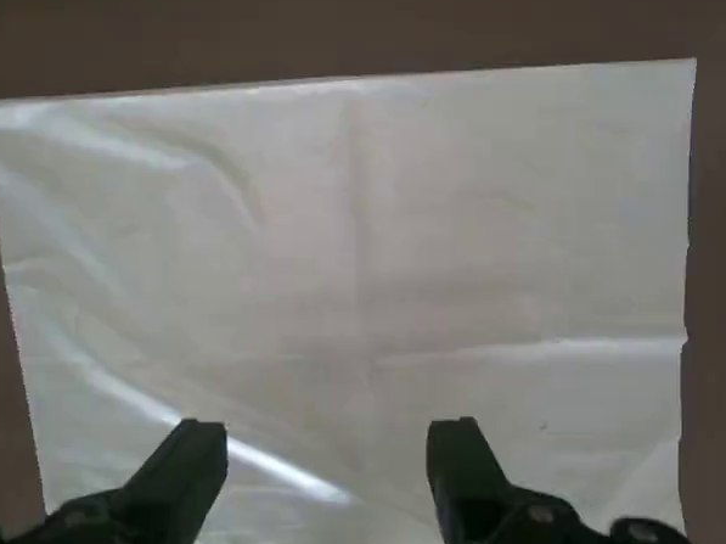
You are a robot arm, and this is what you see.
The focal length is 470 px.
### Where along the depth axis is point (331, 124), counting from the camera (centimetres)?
Somewhere near 60.2 centimetres.

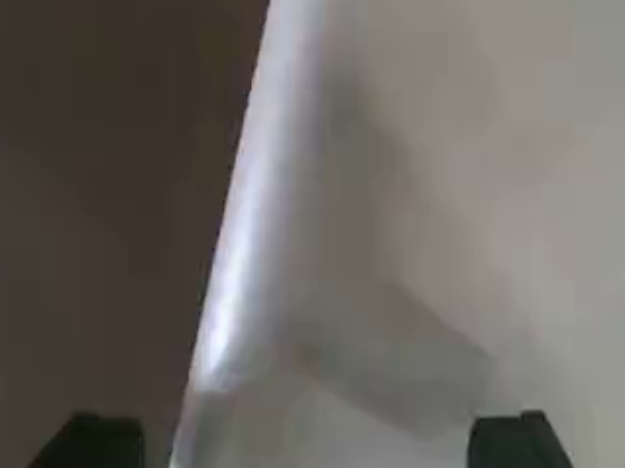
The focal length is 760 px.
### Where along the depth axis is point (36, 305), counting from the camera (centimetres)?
Somewhere near 16.4 centimetres.

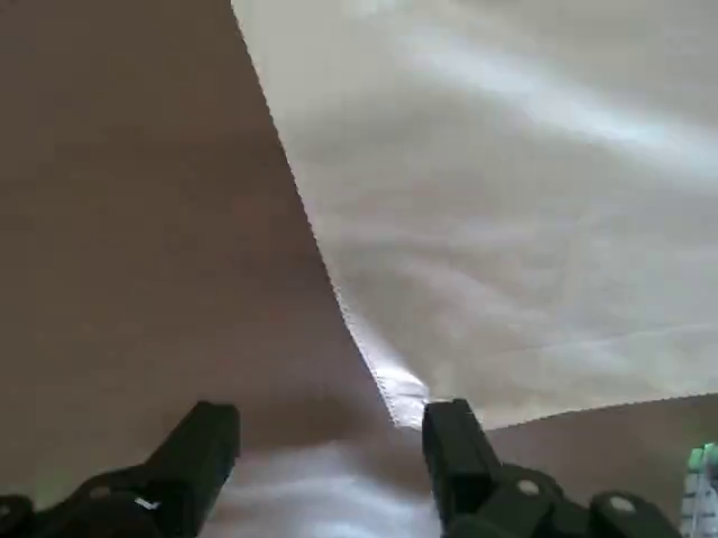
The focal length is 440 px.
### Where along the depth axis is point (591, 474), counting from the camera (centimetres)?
Somewhere near 43.0 centimetres.

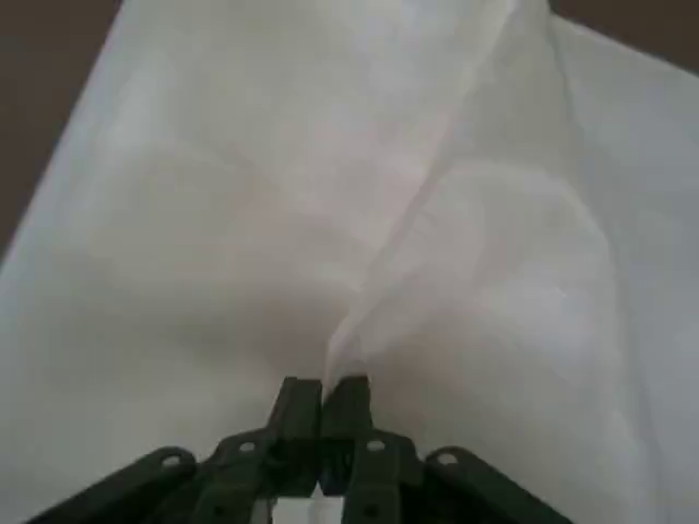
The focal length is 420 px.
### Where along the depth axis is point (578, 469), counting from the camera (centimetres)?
Somewhere near 18.7 centimetres.

